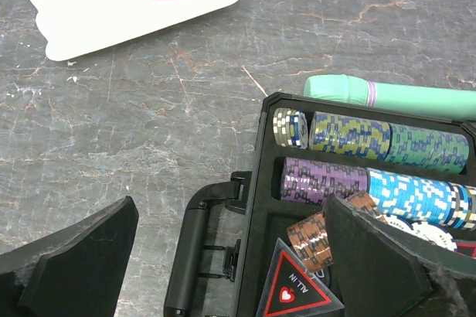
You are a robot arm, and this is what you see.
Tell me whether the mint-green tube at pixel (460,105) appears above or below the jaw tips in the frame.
above

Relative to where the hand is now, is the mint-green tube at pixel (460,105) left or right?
right

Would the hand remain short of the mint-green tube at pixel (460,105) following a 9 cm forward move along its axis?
yes

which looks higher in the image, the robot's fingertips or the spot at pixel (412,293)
the robot's fingertips

